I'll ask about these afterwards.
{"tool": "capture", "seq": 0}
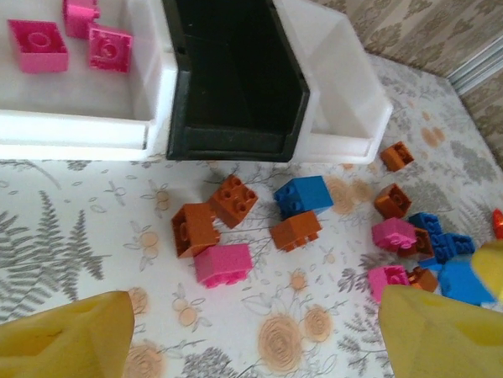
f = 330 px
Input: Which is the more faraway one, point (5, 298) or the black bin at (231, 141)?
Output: black bin at (231, 141)
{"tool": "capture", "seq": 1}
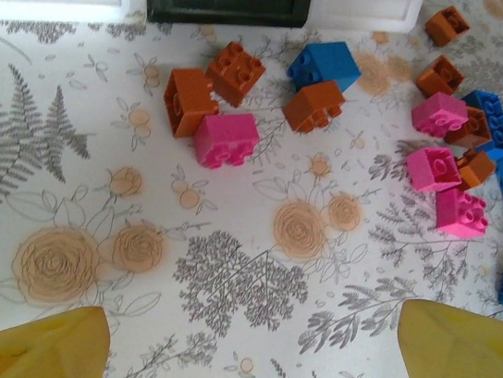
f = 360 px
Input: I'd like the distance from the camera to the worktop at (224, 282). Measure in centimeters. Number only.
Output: 21.4
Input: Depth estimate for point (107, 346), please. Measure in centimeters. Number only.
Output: 9.3
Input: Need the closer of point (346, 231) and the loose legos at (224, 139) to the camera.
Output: loose legos at (224, 139)
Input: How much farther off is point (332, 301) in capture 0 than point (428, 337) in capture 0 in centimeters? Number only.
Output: 22.6
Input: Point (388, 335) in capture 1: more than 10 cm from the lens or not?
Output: yes
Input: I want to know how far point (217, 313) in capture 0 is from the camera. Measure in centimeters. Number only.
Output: 24.0
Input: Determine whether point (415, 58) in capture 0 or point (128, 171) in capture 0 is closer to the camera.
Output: point (128, 171) in capture 0
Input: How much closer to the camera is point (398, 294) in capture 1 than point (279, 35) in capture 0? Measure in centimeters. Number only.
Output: 4.1
